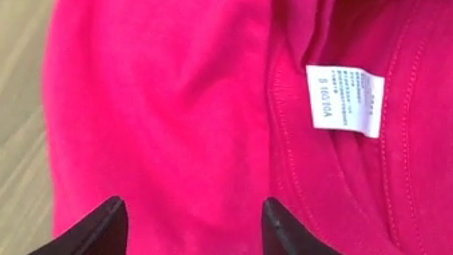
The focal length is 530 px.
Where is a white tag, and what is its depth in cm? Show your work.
Location: (348, 94)
Opposite edges: (340, 128), (346, 67)
Size in the image = √((346 − 340)² + (128 − 67)²) = 61 px
True size ≈ 2.3 cm
Distance from the camera = focal length × true size ÷ size in the image = 530 × 2.3 ÷ 61 = 20.0 cm
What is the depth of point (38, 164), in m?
0.285
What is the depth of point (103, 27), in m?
0.243
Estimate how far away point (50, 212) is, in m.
0.280
